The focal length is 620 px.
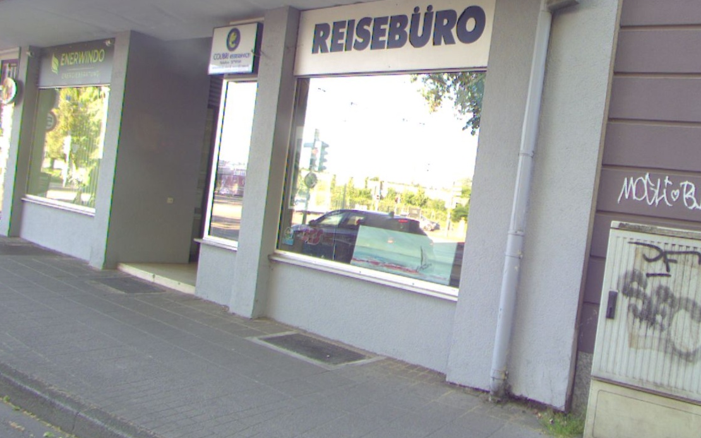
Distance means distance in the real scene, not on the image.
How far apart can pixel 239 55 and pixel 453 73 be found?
294 centimetres

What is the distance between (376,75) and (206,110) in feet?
15.2

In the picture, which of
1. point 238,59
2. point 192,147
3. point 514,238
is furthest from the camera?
point 192,147

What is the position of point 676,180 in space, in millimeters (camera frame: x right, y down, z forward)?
(2145, -245, 3830)

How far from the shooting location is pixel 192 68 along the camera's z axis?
9712 mm

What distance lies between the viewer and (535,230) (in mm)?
4392

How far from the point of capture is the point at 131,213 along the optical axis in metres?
9.34

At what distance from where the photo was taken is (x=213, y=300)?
7.50 meters

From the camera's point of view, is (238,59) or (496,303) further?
(238,59)

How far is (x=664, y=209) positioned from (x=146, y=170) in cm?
741

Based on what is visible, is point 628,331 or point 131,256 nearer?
point 628,331

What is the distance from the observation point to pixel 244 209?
22.7 ft

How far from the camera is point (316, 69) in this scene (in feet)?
21.2

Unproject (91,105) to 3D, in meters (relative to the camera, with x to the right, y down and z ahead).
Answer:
(-4.33, -1.86, 11.55)

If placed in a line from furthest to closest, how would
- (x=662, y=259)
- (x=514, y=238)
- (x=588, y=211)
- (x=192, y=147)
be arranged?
(x=192, y=147), (x=514, y=238), (x=588, y=211), (x=662, y=259)

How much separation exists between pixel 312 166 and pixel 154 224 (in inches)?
152

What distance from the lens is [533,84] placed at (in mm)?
4370

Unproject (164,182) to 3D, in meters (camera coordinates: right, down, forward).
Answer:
(-2.63, -0.50, 9.60)

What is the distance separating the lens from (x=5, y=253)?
10.00 meters

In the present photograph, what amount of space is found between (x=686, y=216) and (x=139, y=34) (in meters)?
7.67

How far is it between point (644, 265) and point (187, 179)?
754 cm

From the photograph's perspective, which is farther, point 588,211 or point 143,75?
point 143,75

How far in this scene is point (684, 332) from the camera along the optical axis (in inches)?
136
